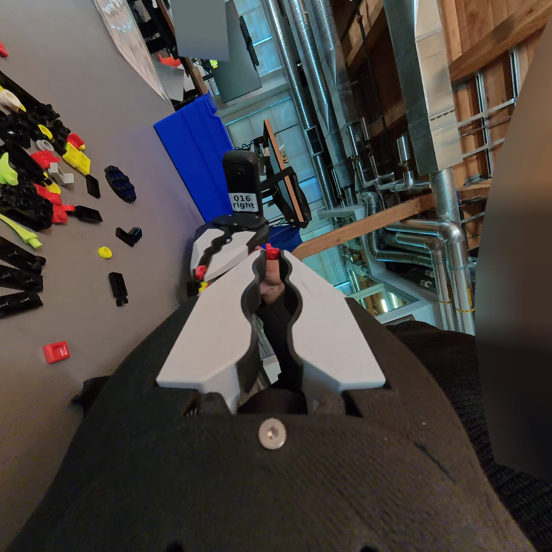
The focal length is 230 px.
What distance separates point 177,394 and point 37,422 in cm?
7.4

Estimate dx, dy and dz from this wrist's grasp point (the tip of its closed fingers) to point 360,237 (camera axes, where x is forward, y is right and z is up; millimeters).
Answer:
(4223, 1605, 711)

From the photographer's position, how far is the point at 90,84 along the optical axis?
22.6cm

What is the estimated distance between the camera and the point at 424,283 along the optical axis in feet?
10.932

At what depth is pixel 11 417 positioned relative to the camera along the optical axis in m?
0.082

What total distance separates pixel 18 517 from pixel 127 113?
1.188 ft

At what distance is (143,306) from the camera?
0.175 meters

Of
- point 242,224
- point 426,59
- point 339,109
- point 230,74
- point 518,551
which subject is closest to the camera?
point 518,551

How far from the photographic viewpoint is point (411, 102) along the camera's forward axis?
90.96 inches

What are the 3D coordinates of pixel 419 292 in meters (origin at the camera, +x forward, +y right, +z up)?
(3.390, 2.093, -0.238)

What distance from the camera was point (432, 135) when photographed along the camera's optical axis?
2231mm

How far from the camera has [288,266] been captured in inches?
4.68

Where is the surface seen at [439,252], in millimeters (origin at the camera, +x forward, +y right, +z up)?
(2584, 1820, 261)

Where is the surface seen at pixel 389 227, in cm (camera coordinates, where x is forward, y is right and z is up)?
(332.2, 162.3, 69.9)

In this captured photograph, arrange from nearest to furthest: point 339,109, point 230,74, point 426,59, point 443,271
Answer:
point 426,59 < point 443,271 < point 339,109 < point 230,74

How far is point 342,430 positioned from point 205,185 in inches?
17.07

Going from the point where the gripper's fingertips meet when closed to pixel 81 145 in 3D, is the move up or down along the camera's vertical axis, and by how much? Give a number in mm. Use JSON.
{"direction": "up", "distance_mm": 80}

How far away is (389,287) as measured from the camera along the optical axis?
13.024 feet

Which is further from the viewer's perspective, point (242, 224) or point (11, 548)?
point (242, 224)

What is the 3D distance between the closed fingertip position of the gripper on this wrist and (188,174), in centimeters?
33.3

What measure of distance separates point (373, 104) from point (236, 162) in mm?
4804

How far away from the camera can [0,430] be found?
7.8 cm

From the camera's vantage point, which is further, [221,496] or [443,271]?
[443,271]

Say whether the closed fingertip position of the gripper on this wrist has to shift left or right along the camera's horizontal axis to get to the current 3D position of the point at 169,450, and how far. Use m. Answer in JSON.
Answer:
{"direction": "left", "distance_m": 0.022}

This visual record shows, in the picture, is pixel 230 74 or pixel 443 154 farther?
pixel 230 74

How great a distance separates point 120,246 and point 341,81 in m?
5.227

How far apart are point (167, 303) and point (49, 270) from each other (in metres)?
0.099
